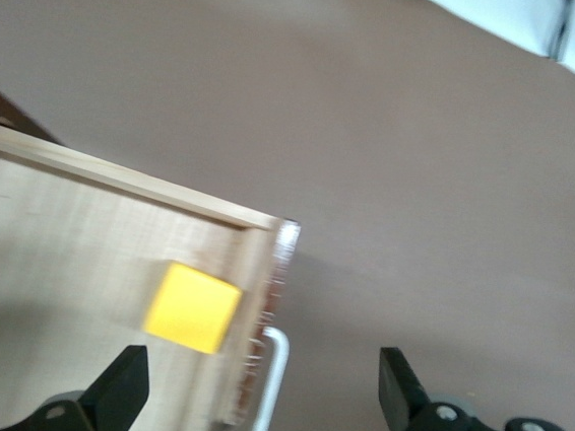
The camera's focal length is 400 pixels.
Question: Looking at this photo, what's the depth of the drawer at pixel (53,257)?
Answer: I'd say 28.3 cm.

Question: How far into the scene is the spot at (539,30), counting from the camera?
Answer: About 57.3 cm.

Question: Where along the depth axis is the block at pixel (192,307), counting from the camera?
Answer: Looks like 26.3 cm.

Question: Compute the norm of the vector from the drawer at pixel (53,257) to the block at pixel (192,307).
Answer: They're about 11.2 cm apart.

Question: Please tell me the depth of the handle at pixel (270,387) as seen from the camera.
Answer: Roughly 43.3 cm.

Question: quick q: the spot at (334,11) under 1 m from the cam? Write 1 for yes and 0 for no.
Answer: 1

